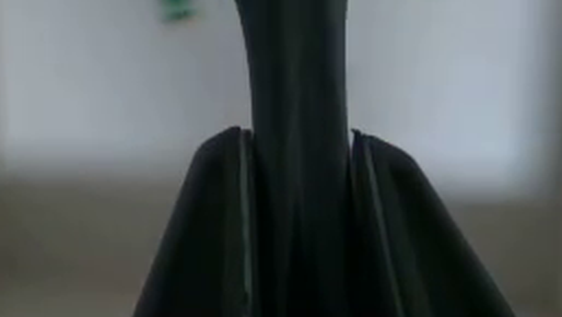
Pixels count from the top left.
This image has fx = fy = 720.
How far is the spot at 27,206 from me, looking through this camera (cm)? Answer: Roughly 42.4 centimeters from the viewpoint.
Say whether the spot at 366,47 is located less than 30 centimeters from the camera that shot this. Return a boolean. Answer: false
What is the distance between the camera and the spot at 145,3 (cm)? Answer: Its depth is about 40.7 centimeters.
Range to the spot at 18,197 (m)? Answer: Its depth is about 0.423 meters.
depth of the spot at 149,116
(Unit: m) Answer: 0.420 meters or so.
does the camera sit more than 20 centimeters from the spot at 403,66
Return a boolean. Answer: true
